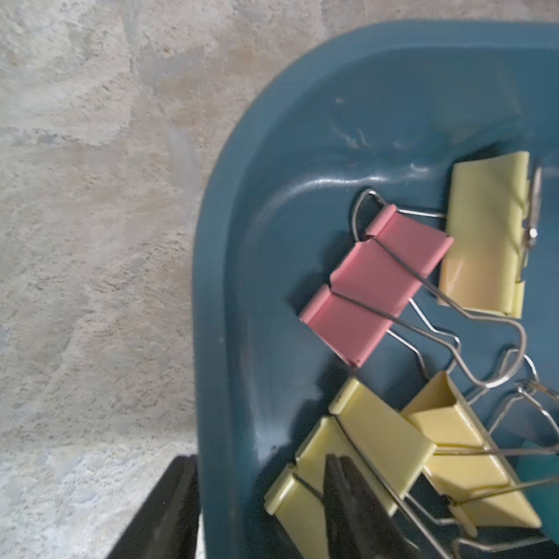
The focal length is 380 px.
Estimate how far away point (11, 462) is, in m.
0.12
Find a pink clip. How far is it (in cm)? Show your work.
Position in the image: (368, 278)
Edge pixels: (327, 344), (419, 222)
Span in the image = sqrt((419 - 327)^2 + (344 - 222)^2) = 153 px
Actual span: about 4.9 cm
Depth = focal length * actual span / span in the image = 380 * 4.9 / 153 = 12.2 cm
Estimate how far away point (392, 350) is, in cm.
13.3
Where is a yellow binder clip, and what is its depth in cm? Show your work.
Position in the image: (493, 207)
Edge pixels: (482, 311), (499, 156)
Span in the image = sqrt((499 - 482)^2 + (311 - 156)^2) = 156 px
Actual span: about 4.9 cm
Depth = focal length * actual span / span in the image = 380 * 4.9 / 156 = 11.9 cm
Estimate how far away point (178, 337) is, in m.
0.12
